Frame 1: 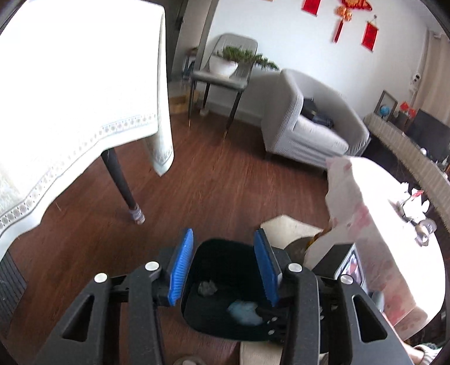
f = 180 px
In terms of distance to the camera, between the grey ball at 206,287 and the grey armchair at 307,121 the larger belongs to the grey armchair.
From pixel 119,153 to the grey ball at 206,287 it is 88.3cm.
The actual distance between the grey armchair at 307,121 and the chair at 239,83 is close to 52.6cm.
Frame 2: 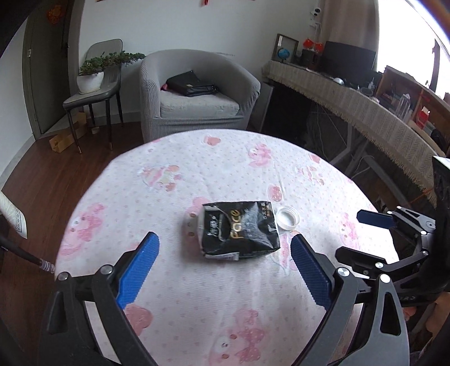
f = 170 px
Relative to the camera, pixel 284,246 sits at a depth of 17.0cm.
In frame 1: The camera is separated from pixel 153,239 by 63.8cm.
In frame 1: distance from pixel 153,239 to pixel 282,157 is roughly 110.5cm
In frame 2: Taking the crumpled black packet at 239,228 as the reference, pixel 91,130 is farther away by 105.8cm.
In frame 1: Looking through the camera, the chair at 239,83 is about 111.4cm away.
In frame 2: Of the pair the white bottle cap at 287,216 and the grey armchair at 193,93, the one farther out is the grey armchair.
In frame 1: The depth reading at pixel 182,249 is 9.2cm.
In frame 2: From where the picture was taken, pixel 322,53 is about 106.4cm away.
